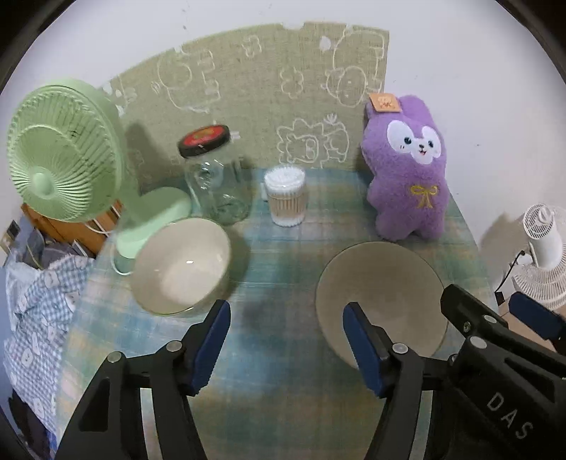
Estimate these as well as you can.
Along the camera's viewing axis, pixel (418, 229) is 27 cm out.
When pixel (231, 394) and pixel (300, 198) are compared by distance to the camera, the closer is pixel (231, 394).
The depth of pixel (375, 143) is 25 cm.
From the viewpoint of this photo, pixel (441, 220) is 26 cm away.
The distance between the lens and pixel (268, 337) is 22 cm.
